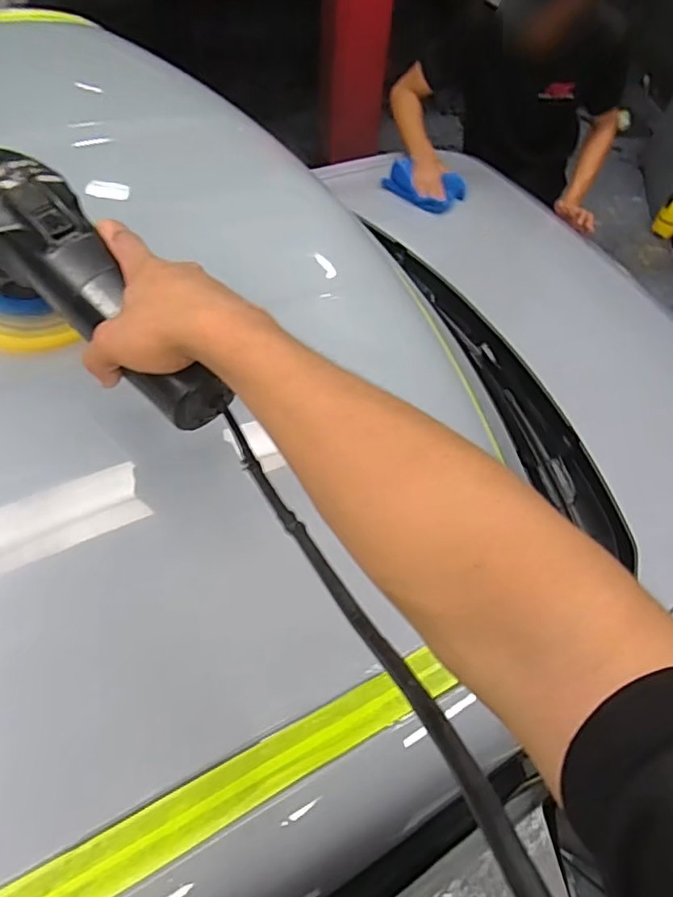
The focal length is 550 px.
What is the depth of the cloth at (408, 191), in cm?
143.4
